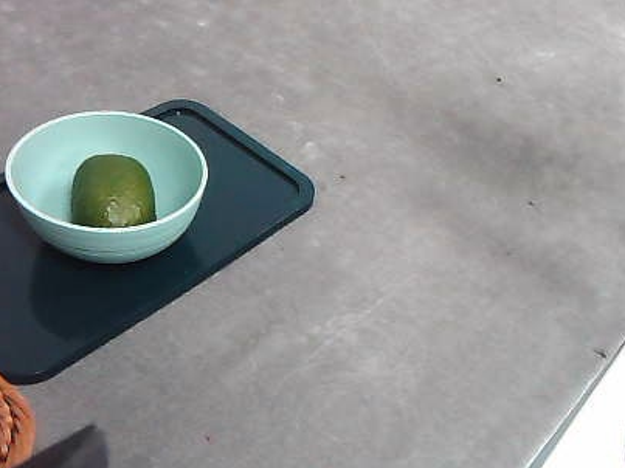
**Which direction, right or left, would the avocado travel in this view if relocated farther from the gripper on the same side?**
left

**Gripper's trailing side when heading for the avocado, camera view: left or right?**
right

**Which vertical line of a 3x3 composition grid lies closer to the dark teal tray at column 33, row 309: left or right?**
left

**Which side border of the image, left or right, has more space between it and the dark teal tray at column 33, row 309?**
right

